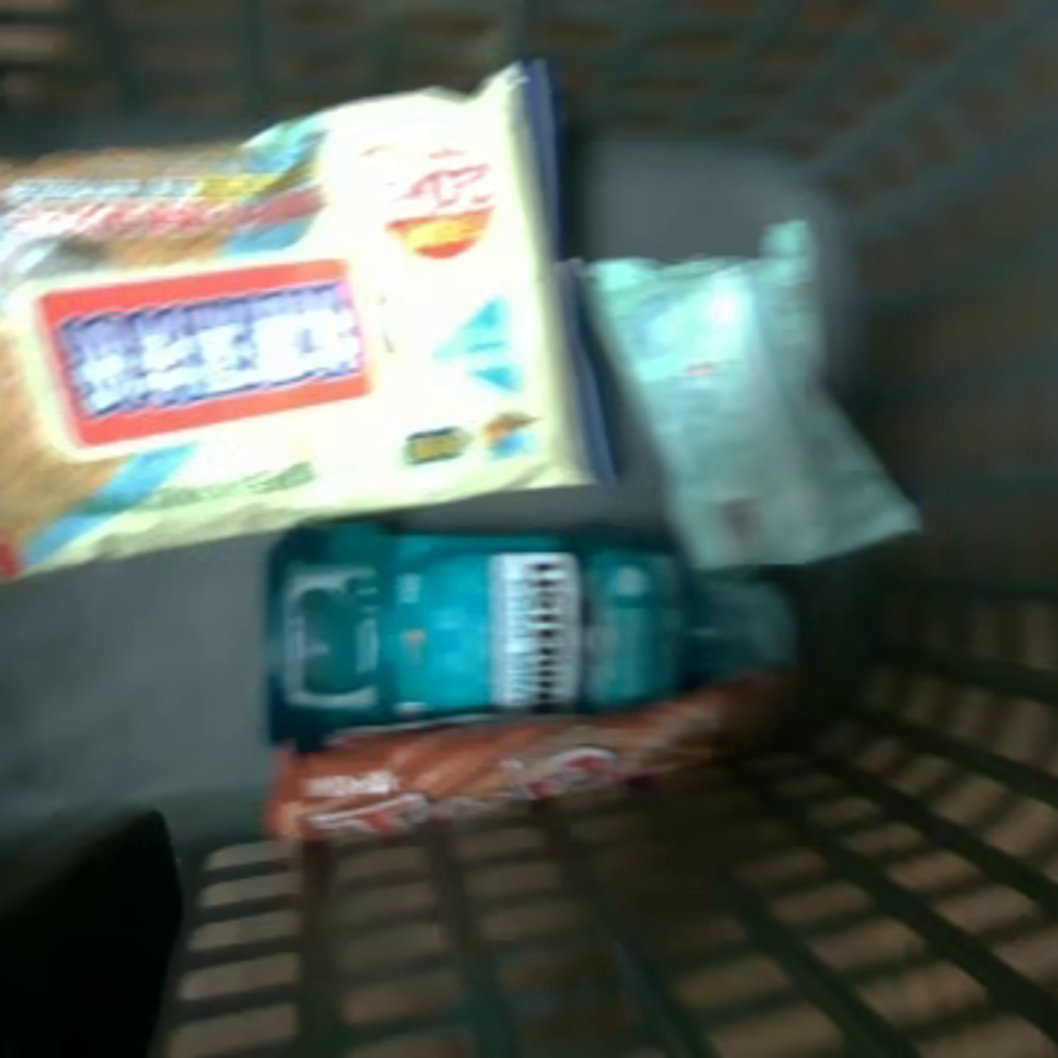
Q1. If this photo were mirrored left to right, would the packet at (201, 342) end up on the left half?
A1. no

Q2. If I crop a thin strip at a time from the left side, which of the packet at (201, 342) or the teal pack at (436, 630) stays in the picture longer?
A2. the teal pack

